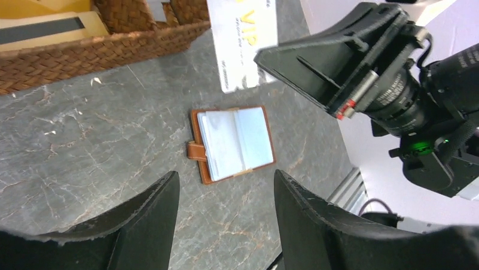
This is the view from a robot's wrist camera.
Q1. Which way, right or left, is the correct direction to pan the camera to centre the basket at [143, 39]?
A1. Left.

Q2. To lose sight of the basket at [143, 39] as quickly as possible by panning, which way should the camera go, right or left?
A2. Right.

